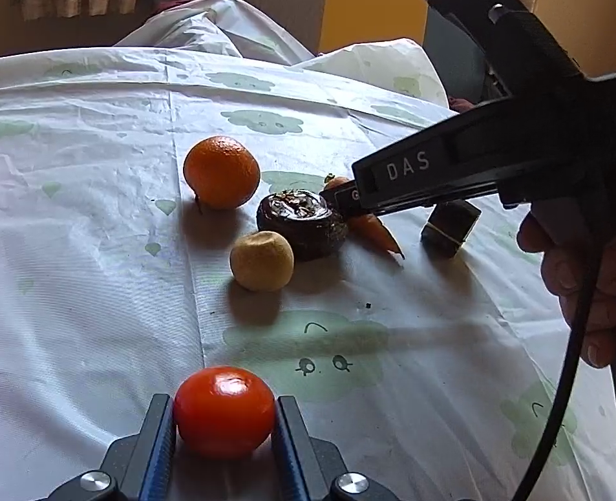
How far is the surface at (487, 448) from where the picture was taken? around 13.7 cm
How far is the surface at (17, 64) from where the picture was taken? around 27.4 cm
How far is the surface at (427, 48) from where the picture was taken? around 116.2 cm
